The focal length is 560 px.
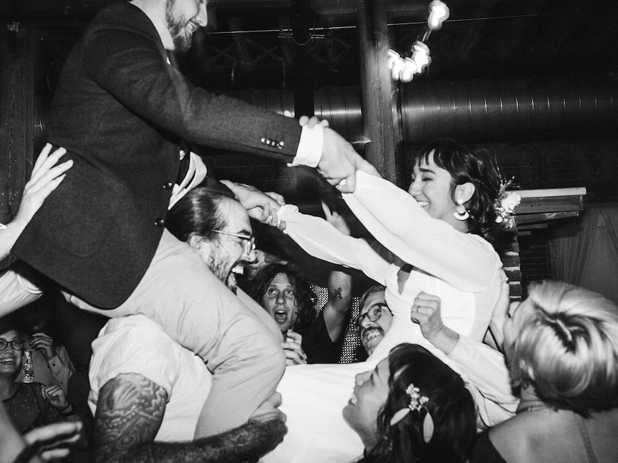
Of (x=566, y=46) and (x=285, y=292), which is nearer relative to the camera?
(x=285, y=292)

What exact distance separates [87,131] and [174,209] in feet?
1.60

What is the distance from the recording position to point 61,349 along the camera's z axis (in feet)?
14.2

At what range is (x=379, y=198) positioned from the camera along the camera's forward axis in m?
1.79

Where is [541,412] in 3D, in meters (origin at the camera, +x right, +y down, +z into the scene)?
(0.75, 0.58, 1.82)

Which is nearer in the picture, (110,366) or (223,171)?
(110,366)

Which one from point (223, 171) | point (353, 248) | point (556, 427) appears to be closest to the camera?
point (556, 427)

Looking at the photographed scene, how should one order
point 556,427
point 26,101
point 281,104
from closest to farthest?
point 556,427, point 26,101, point 281,104

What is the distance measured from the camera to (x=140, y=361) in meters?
1.55

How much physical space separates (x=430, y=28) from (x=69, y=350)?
375cm

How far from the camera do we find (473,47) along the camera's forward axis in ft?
22.9

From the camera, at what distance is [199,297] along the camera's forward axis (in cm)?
154

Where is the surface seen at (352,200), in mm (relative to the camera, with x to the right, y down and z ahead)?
(140, -102, 1798)

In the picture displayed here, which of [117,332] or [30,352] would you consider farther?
[30,352]

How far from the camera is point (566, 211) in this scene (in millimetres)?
4744

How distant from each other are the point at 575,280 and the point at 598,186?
1536mm

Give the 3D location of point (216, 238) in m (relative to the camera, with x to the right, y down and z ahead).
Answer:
(-0.31, 0.02, 1.86)

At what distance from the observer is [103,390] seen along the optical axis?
1530 millimetres

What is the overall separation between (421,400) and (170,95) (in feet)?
4.11

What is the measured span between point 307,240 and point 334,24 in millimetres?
3326

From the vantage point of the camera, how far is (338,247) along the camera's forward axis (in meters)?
2.61

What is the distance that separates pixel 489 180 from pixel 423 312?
2.18ft

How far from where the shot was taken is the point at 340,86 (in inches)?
267
